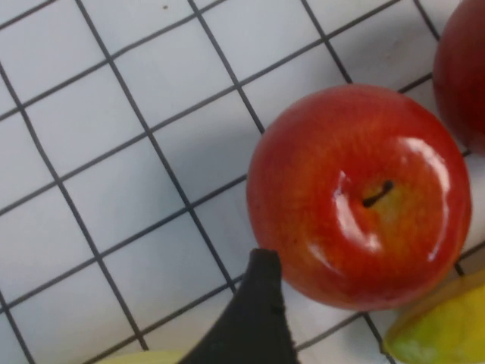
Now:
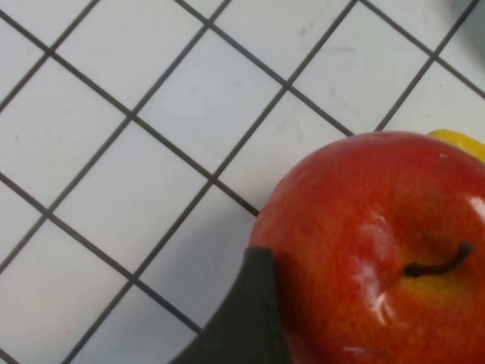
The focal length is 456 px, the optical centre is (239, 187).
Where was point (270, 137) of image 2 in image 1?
out of view
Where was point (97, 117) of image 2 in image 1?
out of view
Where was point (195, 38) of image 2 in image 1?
out of view
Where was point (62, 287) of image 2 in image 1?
[276, 25]
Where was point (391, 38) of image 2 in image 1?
out of view
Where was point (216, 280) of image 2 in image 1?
[384, 65]
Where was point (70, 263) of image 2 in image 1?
[287, 12]
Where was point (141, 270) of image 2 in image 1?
[334, 36]
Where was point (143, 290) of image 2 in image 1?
[329, 51]
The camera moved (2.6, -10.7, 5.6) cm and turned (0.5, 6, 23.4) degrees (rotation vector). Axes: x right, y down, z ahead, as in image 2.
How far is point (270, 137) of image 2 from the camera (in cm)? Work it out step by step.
Match in image 1: out of view, so can't triangulate
Depth ≈ 16.8 cm
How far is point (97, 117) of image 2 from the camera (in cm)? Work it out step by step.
Match in image 1: out of view, so can't triangulate
Depth ≈ 16.8 cm
